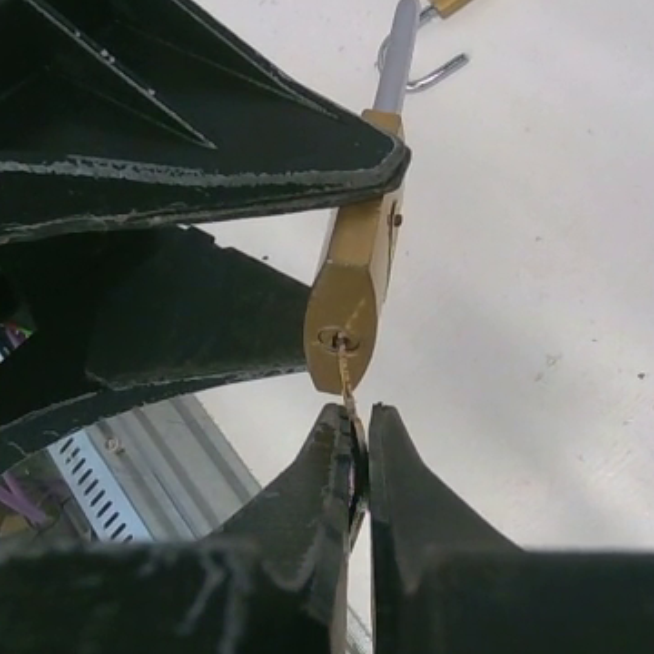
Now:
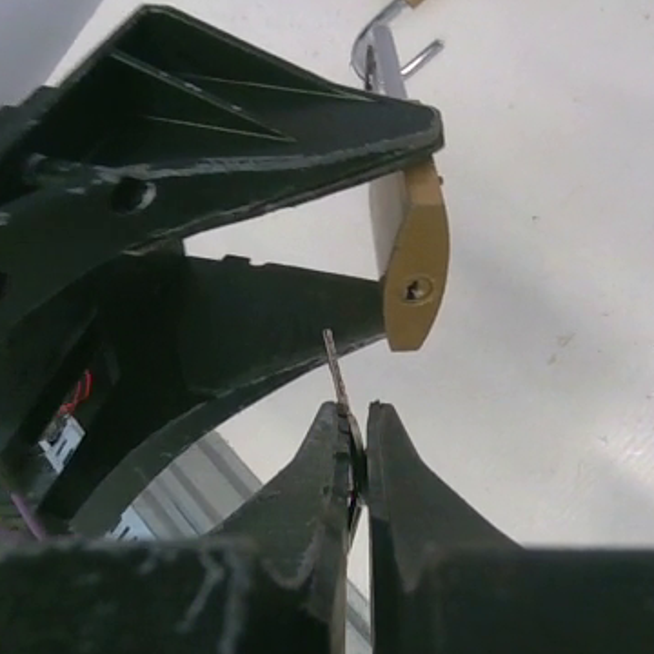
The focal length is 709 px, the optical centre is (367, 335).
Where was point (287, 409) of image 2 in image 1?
[276, 394]
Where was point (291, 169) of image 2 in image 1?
moved
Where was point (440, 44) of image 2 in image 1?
[465, 58]
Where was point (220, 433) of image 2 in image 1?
[207, 409]
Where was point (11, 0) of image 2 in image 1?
out of view
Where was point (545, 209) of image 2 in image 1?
[549, 233]
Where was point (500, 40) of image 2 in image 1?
[524, 63]
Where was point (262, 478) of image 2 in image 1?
[244, 458]
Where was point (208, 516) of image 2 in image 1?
[185, 489]
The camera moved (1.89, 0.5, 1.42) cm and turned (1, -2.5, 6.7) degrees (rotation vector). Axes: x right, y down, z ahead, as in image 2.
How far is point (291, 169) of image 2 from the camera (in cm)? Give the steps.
Same point in image 1: it moved, so can't triangulate
Depth by eye ≈ 15.8 cm
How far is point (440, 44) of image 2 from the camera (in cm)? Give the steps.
Same point in image 1: (465, 58)
Lens distortion: small
Corrected for the turn = (465, 58) rotated by (-1, 2.5, -6.7) degrees = (464, 59)
Parallax in x = 464 - 440 = 24 px
Pixels from centre = 464 - 367 = 97 px
Depth = (focal length · move right - pixels from centre · move ahead) / parallax = (709 · 1.89 - 97 · 1.42) / 24 = (1340.01 - 137.74) / 24 = 1202.27 / 24 = 50.1 cm
